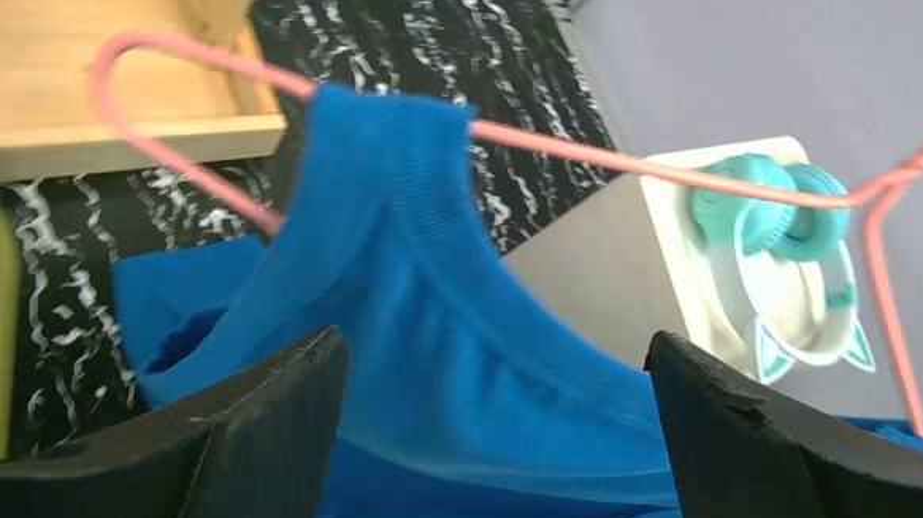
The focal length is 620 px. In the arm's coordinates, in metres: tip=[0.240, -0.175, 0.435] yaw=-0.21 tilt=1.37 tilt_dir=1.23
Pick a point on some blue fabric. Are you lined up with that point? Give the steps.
Blue fabric: pixel (495, 438)
Spot straight below the gripper: (205, 489)
Error right in the picture ≈ 0.043 m
Error up in the picture ≈ -0.009 m (measured parallel to the ground, though from here the point appears above the landing spot)
Picture right, in the arm's axes = (cos(yaw), sin(yaw)) = (cos(-0.21), sin(-0.21)) = (0.978, -0.208)
Picture up, in the arm's axes = (-sin(yaw), cos(yaw)) = (0.208, 0.978)
Move = error right × picture right + error up × picture up = 0.043 × (0.978, -0.208) + (-0.009) × (0.208, 0.978) = (0.040, -0.018) m
Target = tip + move = (0.240, -0.175) + (0.040, -0.018) = (0.280, -0.193) m
Distance to move = √(0.040² + (-0.018)²) = 0.044 m
Lined up (within 0.02 m)? 0.044 ≥ 0.02, so no
